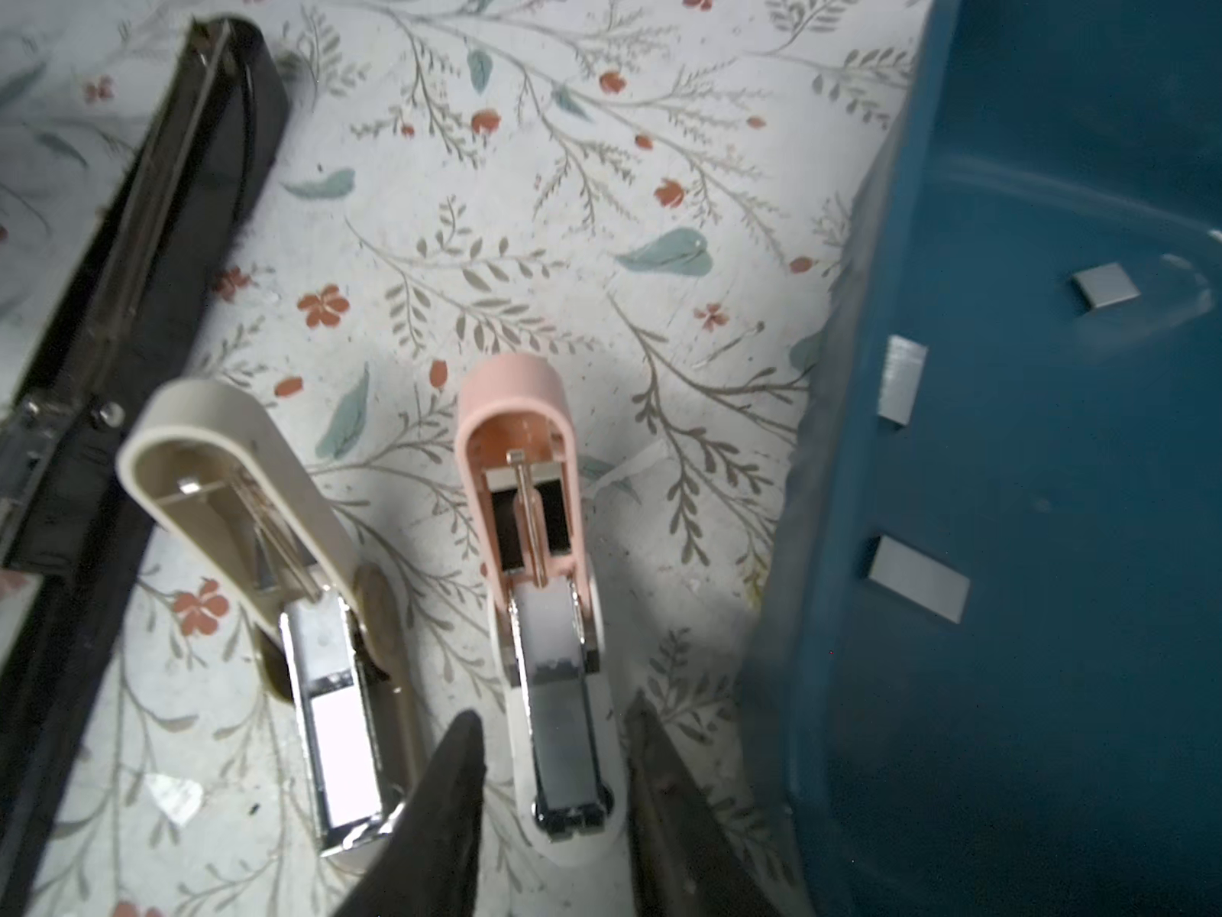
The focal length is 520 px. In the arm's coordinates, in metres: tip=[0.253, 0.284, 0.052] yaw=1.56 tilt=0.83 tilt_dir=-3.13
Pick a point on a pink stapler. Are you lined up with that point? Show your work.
Pink stapler: at (525, 476)
Spot straight below the gripper: (553, 719)
Offset right in the picture ≈ -0.006 m
Offset up in the picture ≈ 0.047 m
Picture right, in the arm's axes = (cos(yaw), sin(yaw)) = (cos(1.56), sin(1.56)) = (0.011, 1.000)
Picture up, in the arm's axes = (-sin(yaw), cos(yaw)) = (-1.000, 0.011)
Move = offset right × picture right + offset up × picture up = -0.006 × (0.011, 1.000) + 0.047 × (-1.000, 0.011) = (-0.047, -0.005) m
Target = tip + move = (0.253, 0.284) + (-0.047, -0.005) = (0.206, 0.279) m
Distance to move = √((-0.047)² + (-0.005)²) = 0.047 m
Lined up (within 0.02 m)? 0.047 ≥ 0.02, so no
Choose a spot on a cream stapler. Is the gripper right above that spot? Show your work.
Cream stapler: at (248, 491)
Spot straight below the gripper: (553, 719)
Offset right in the picture ≈ -0.062 m
Offset up in the picture ≈ 0.044 m
Picture right, in the arm's axes = (cos(yaw), sin(yaw)) = (cos(1.56), sin(1.56)) = (0.011, 1.000)
Picture up, in the arm's axes = (-sin(yaw), cos(yaw)) = (-1.000, 0.011)
Move = offset right × picture right + offset up × picture up = -0.062 × (0.011, 1.000) + 0.044 × (-1.000, 0.011) = (-0.045, -0.062) m
Target = tip + move = (0.253, 0.284) + (-0.045, -0.062) = (0.208, 0.222) m
Distance to move = √((-0.045)² + (-0.062)²) = 0.077 m
Lined up (within 0.02 m)? 0.077 ≥ 0.02, so no
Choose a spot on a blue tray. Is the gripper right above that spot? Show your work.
Blue tray: at (826, 556)
Spot straight below the gripper: (553, 719)
Offset right in the picture ≈ 0.046 m
Offset up in the picture ≈ 0.027 m
Picture right, in the arm's axes = (cos(yaw), sin(yaw)) = (cos(1.56), sin(1.56)) = (0.011, 1.000)
Picture up, in the arm's axes = (-sin(yaw), cos(yaw)) = (-1.000, 0.011)
Move = offset right × picture right + offset up × picture up = 0.046 × (0.011, 1.000) + 0.027 × (-1.000, 0.011) = (-0.026, 0.046) m
Target = tip + move = (0.253, 0.284) + (-0.026, 0.046) = (0.227, 0.330) m
Distance to move = √((-0.026)² + 0.046²) = 0.053 m
Lined up (within 0.02 m)? 0.053 ≥ 0.02, so no
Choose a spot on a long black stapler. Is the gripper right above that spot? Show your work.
Long black stapler: at (112, 318)
Spot straight below the gripper: (553, 719)
Offset right in the picture ≈ -0.126 m
Offset up in the picture ≈ 0.100 m
Picture right, in the arm's axes = (cos(yaw), sin(yaw)) = (cos(1.56), sin(1.56)) = (0.011, 1.000)
Picture up, in the arm's axes = (-sin(yaw), cos(yaw)) = (-1.000, 0.011)
Move = offset right × picture right + offset up × picture up = -0.126 × (0.011, 1.000) + 0.100 × (-1.000, 0.011) = (-0.101, -0.125) m
Target = tip + move = (0.253, 0.284) + (-0.101, -0.125) = (0.152, 0.159) m
Distance to move = √((-0.101)² + (-0.125)²) = 0.161 m
Lined up (within 0.02 m)? 0.161 ≥ 0.02, so no
